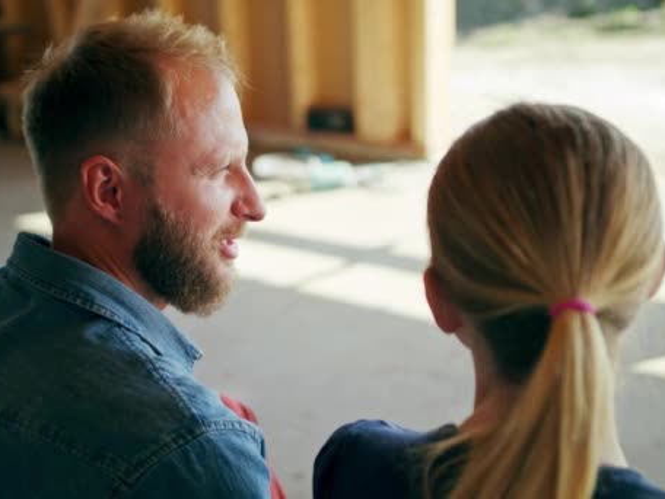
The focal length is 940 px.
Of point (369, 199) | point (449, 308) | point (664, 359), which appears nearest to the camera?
point (449, 308)

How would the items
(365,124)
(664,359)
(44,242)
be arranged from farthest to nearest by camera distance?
(365,124) → (664,359) → (44,242)

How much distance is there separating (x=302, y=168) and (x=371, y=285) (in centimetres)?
176

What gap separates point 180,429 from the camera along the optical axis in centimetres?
110

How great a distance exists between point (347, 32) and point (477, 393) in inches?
210

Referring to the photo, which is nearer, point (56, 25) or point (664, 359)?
point (664, 359)

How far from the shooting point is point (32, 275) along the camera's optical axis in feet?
4.27

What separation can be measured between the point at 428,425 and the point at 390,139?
136 inches

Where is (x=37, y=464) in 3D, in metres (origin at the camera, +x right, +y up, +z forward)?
(-0.36, -0.26, 1.13)

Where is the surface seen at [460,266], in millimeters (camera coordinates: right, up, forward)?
(137, -18, 1012)

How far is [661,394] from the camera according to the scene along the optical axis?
2.81m

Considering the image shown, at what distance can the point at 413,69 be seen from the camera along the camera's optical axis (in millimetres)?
5708

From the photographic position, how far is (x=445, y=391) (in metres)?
2.93

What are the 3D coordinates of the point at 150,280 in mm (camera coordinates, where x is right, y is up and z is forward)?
(-286, -49, 1470)

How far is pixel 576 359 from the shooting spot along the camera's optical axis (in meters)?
0.91

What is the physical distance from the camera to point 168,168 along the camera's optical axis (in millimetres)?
1466

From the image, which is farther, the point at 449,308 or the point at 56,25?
the point at 56,25

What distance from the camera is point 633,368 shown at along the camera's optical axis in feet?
9.78

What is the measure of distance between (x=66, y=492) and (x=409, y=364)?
81.8 inches

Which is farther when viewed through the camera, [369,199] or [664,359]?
[369,199]

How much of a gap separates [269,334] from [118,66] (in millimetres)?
2081

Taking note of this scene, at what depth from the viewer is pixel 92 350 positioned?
3.87ft

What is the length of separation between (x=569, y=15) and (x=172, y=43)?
893 centimetres
